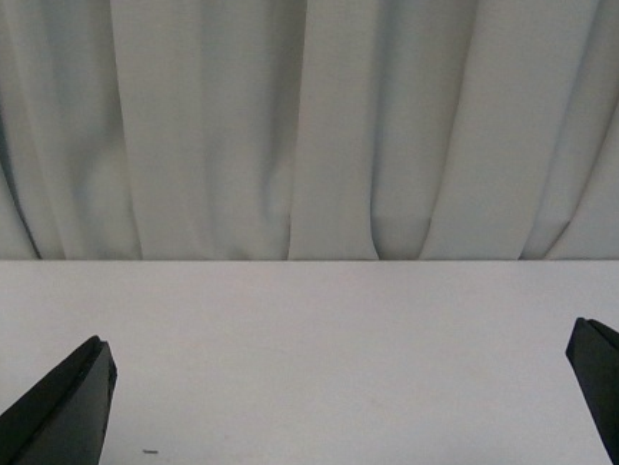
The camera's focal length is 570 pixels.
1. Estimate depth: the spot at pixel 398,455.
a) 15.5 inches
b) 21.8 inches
a)
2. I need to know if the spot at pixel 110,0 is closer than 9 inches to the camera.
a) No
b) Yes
a)
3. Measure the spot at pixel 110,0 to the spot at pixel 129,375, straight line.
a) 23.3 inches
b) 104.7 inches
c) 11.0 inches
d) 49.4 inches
c)
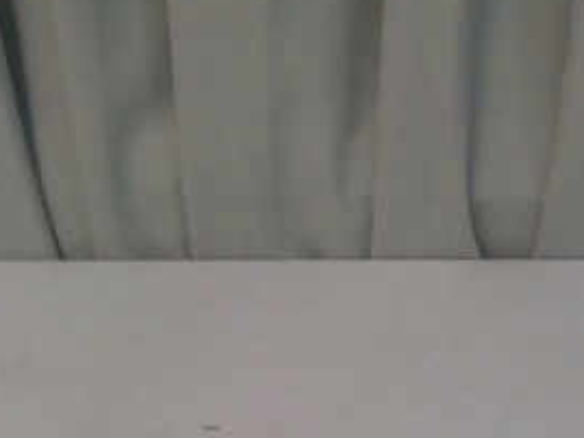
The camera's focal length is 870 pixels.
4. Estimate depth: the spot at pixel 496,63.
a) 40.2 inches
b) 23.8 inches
b)
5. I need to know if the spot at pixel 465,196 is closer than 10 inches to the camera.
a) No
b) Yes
a)
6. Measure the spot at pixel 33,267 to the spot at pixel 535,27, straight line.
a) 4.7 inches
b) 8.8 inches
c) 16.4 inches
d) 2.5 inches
c)
